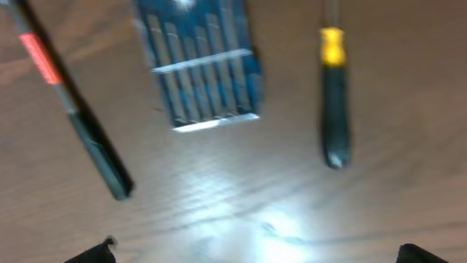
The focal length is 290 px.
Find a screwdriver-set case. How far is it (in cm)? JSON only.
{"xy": [206, 70], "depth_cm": 20.5}
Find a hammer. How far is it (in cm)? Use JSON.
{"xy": [34, 39], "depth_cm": 20.1}
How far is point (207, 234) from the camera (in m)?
0.272
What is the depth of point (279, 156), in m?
0.237
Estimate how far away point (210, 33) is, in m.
0.197
